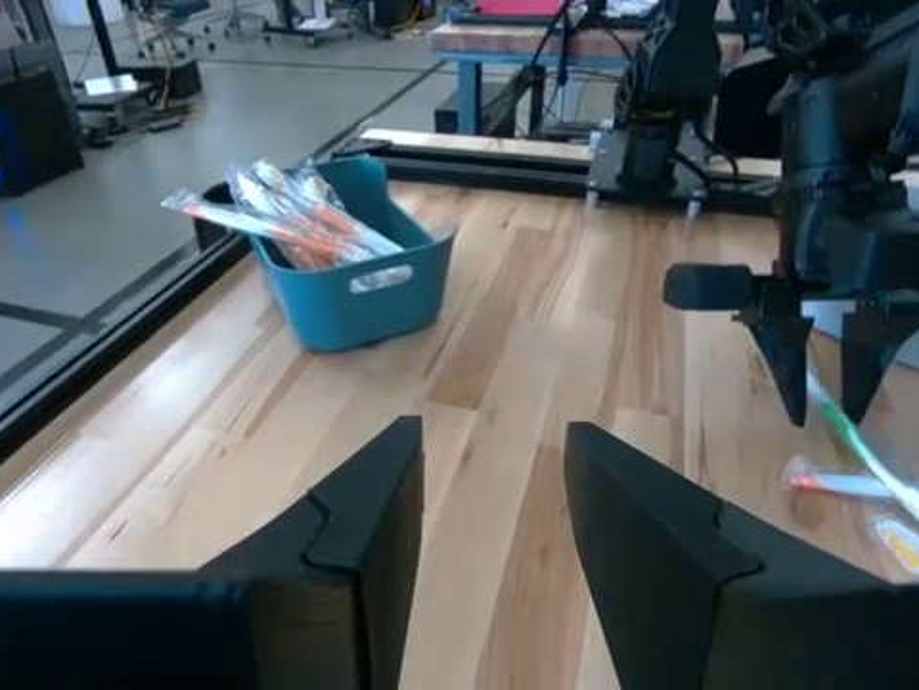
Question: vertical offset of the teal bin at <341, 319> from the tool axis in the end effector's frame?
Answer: Move the gripper 3.1 in down.

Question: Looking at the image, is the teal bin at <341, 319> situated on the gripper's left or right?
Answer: Left, I think.

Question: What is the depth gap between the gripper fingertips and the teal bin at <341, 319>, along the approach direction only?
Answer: Approximately 13.3 in.

